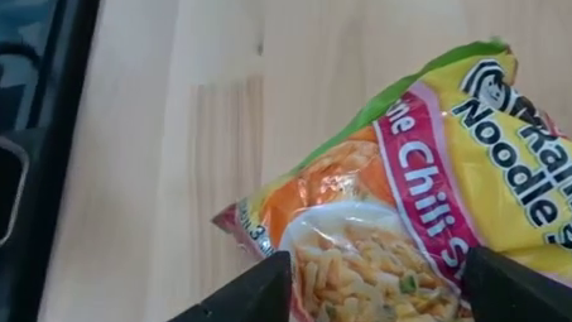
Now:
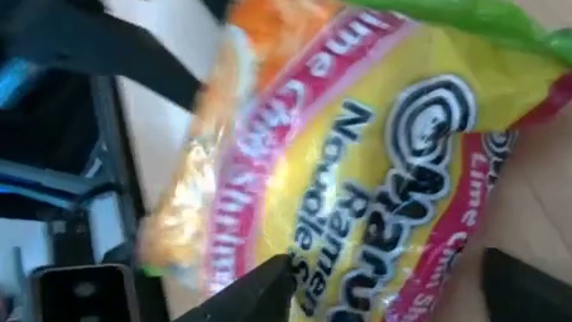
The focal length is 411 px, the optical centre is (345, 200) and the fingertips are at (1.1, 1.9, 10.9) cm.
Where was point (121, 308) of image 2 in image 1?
[6, 204]
